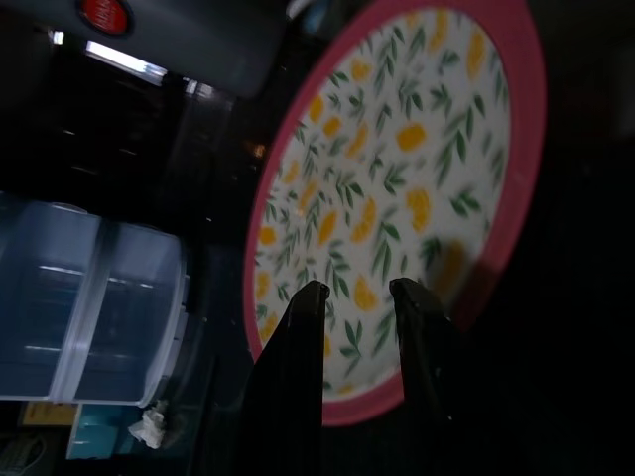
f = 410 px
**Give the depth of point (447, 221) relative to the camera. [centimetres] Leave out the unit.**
14.6

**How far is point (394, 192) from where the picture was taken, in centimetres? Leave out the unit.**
18.2

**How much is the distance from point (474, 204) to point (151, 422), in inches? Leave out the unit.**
18.0

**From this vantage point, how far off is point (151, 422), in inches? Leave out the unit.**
17.8

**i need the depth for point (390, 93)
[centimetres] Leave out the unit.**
20.2

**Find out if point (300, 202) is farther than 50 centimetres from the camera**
nope

